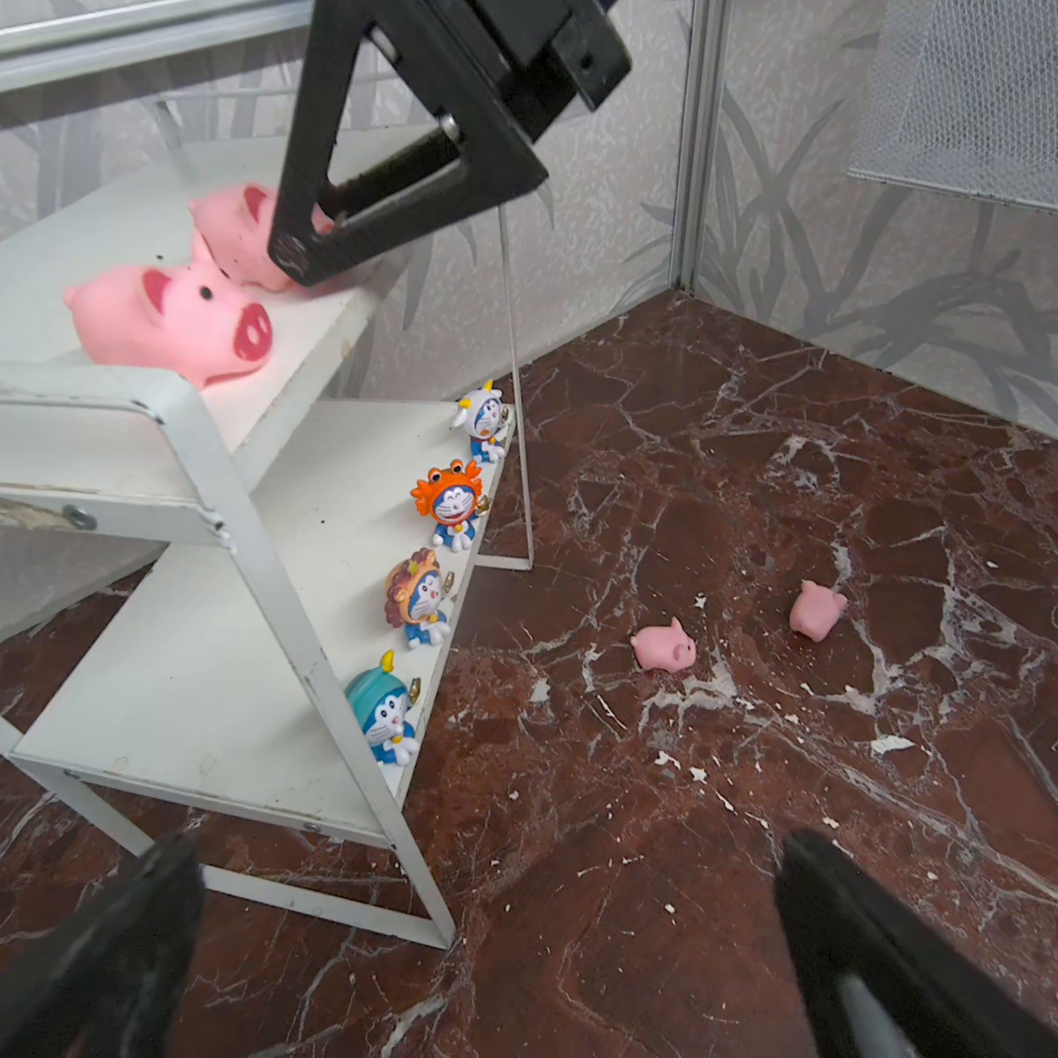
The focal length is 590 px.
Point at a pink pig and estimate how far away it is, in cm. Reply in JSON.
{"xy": [155, 317], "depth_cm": 14.1}
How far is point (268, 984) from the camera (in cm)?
35.5
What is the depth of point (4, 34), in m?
0.389
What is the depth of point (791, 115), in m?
0.728
